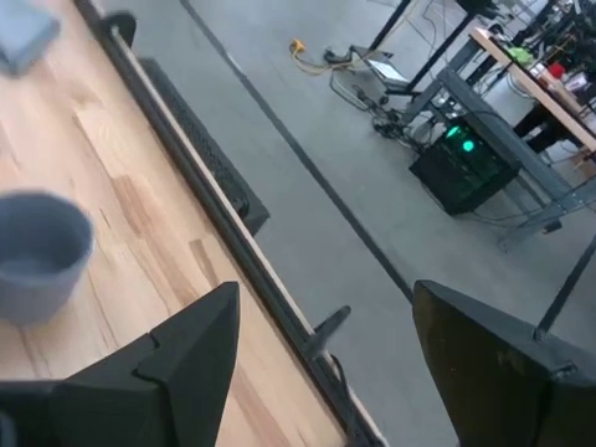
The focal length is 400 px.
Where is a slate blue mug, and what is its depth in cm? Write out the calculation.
Location: (29, 234)
Endpoints: (27, 191), (27, 324)
Size in the image = 324 - 191 = 133 px
Actual size ≈ 11.8 cm
Depth = focal length * actual size / size in the image = 400 * 11.8 / 133 = 35.5 cm
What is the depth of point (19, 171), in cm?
44.6
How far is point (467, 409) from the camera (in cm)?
8.0
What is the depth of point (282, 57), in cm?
278.6
